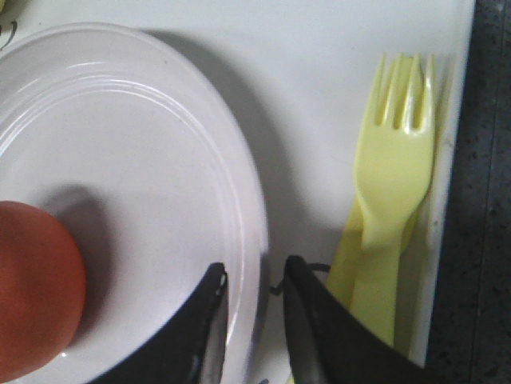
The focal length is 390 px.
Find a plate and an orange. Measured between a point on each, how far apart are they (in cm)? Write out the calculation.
Plate: at (121, 142), depth: about 19.0 cm
Orange: at (41, 262), depth: about 14.9 cm
Difference across the image: about 5.2 cm
Depth difference = 19.0 - 14.9 = 4.1 cm
Distance = sqrt(difference across the image^2 + depth difference^2) = sqrt(5.2^2 + 4.1^2) = 6.6 cm
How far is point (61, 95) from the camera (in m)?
0.207
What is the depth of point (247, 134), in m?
0.167
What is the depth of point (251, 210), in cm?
16.0
